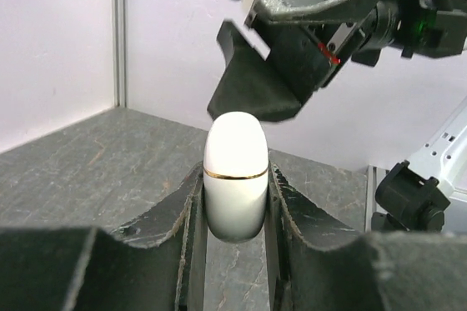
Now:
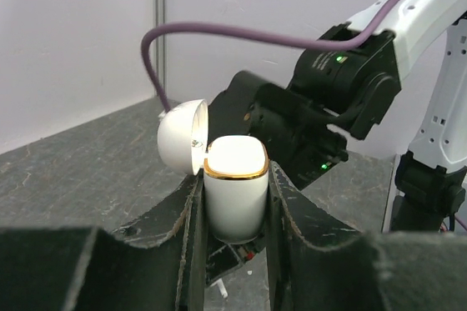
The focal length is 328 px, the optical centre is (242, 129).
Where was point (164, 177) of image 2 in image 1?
[129, 202]
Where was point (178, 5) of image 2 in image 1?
[139, 9]
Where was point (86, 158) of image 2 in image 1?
[36, 184]
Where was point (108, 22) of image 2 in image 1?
[61, 27]
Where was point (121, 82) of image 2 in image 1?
[76, 93]
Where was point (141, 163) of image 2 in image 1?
[101, 187]
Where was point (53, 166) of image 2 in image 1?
out of view
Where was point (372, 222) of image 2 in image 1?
hidden
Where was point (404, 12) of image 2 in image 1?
moved
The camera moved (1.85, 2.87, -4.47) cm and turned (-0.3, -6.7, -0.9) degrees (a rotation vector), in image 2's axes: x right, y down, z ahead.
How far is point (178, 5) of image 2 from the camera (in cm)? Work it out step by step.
In image 1: (139, 9)
Lens distortion: small
With the camera's turn undone = (139, 9) rotated by (0.3, 6.7, 0.9) degrees = (182, 9)
Shift in x = 182 - 178 = 4 px, too small to triangulate
Depth ≈ 94.3 cm
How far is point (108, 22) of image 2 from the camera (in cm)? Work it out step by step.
In image 1: (61, 27)
Lens distortion: small
With the camera's turn undone = (61, 27) rotated by (0.3, 6.7, 0.9) degrees = (109, 28)
Shift in y = 28 - 22 = 6 px, too small to triangulate
Depth ≈ 83.0 cm
